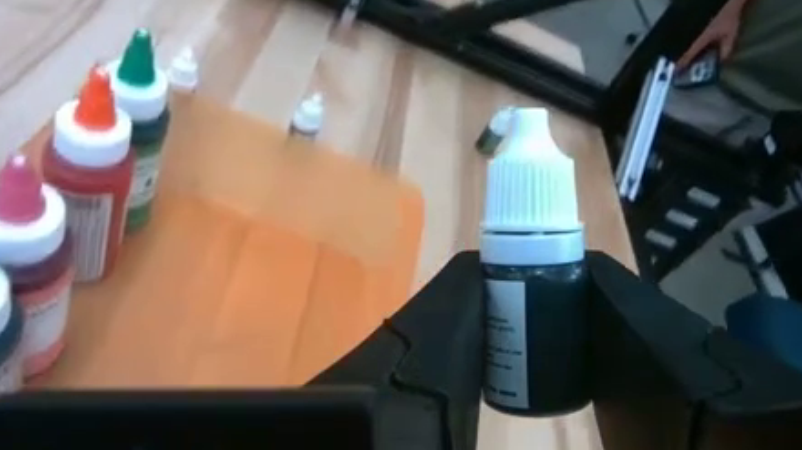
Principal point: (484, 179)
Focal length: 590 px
(1) Camera-frame coordinates of the bottle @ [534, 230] (x right, y down, z forward), in cm?
Solution: (0.8, 0.8, 9.4)
